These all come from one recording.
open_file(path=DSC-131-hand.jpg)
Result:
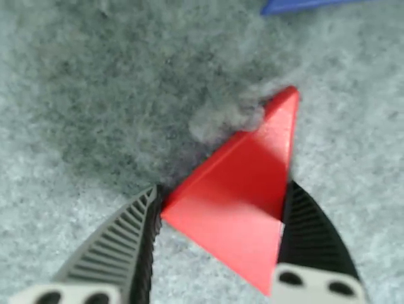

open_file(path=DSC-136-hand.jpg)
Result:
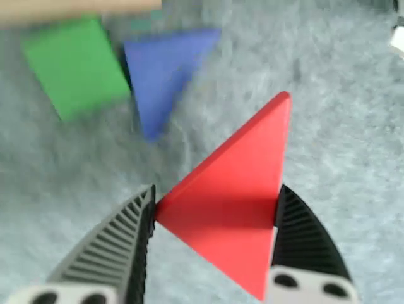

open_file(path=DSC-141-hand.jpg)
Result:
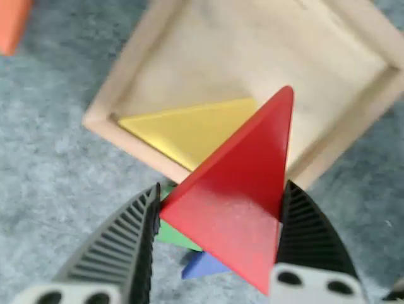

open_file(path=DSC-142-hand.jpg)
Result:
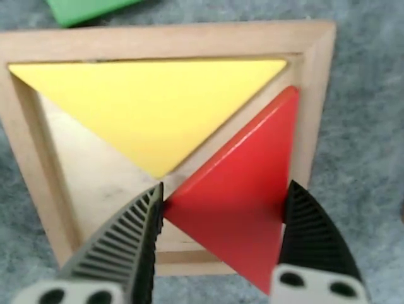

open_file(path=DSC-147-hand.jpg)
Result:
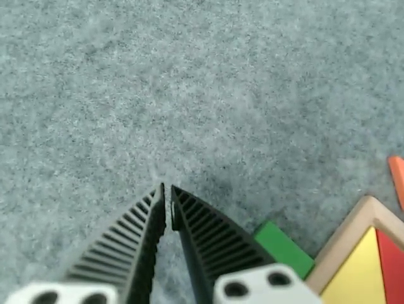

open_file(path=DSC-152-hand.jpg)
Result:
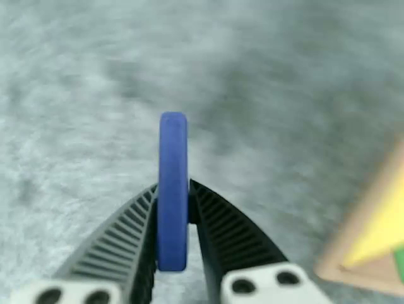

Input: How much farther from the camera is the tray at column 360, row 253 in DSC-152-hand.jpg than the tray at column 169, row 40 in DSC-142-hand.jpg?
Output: 8.3 centimetres
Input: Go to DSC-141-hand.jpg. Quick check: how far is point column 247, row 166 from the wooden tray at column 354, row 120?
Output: ~7.6 centimetres
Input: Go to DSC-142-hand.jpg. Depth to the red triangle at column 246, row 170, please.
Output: ~11.3 centimetres
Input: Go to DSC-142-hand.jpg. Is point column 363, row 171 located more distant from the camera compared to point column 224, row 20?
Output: yes
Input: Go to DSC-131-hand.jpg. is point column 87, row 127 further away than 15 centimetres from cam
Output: no
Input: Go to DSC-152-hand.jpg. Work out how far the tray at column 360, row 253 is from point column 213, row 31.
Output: ~16.2 centimetres
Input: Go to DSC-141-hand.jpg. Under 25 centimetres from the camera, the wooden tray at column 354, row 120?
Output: yes
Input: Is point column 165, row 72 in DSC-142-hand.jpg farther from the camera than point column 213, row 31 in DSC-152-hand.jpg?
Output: no
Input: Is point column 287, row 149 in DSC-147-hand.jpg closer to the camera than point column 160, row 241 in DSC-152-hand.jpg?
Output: no
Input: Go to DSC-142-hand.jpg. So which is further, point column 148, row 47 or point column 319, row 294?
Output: point column 148, row 47
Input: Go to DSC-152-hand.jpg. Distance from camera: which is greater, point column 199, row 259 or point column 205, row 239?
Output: point column 199, row 259
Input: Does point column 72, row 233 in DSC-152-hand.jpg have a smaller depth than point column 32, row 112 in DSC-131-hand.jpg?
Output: no
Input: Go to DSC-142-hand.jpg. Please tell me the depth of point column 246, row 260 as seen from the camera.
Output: ~13.3 centimetres
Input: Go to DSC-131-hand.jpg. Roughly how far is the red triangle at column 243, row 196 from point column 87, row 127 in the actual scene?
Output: ~6.7 centimetres
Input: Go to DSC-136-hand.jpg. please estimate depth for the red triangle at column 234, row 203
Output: ~11.8 centimetres
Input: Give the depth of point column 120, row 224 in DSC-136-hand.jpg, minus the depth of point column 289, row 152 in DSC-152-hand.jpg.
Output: -5.9 centimetres
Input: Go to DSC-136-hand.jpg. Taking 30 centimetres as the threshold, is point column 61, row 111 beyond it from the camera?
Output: no
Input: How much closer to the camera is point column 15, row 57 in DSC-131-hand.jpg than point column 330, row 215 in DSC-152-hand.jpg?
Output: 7.5 centimetres
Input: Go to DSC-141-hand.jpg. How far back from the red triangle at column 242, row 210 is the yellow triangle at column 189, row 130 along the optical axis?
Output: ~2.9 centimetres
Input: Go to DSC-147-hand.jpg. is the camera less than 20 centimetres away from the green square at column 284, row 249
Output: yes
